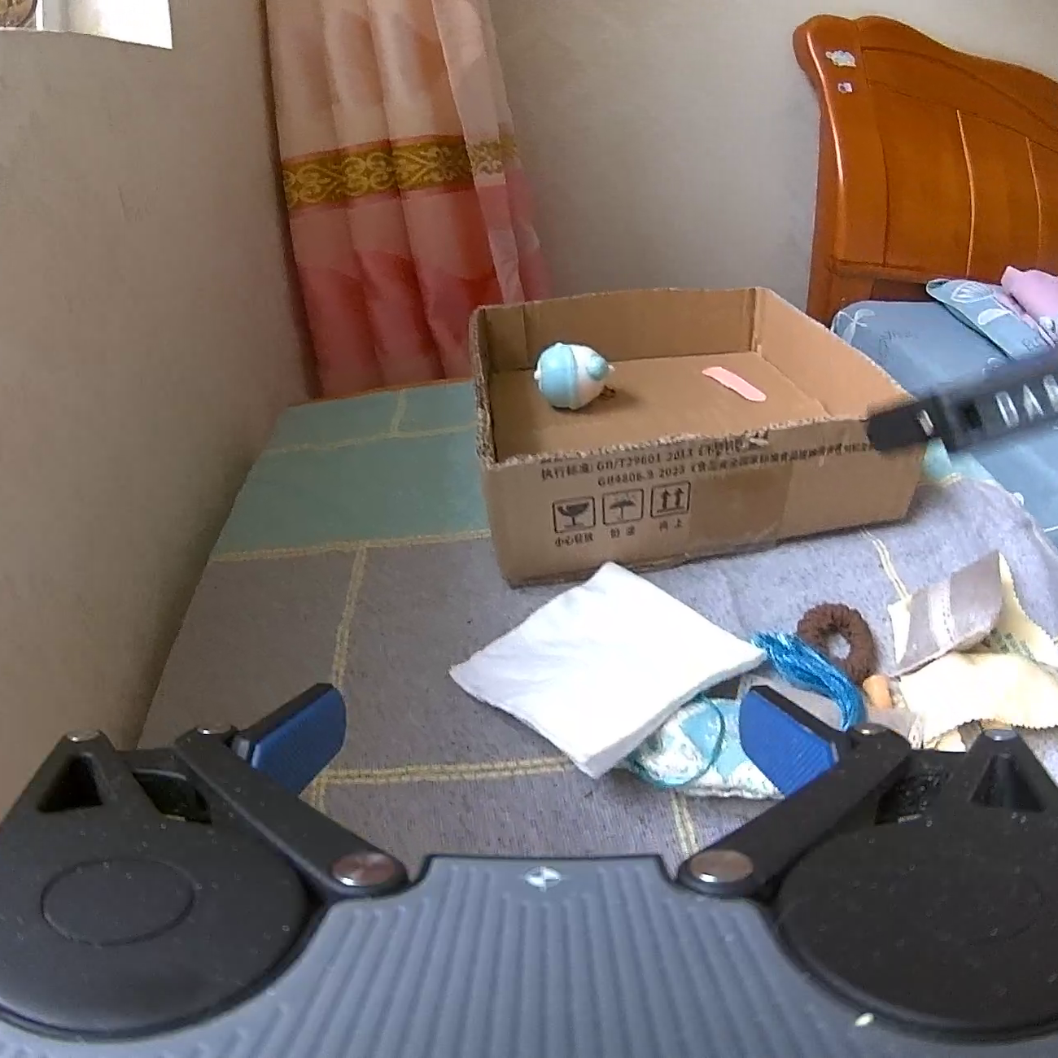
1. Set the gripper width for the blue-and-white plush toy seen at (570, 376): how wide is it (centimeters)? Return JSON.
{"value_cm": 4.9}
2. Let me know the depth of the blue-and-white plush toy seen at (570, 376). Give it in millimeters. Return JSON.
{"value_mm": 400}
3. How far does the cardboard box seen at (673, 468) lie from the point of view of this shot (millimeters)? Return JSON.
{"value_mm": 279}
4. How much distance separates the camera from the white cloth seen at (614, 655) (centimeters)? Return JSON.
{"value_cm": 25.4}
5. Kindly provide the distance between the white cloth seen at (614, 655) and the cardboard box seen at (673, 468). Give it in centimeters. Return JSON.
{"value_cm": 9.2}
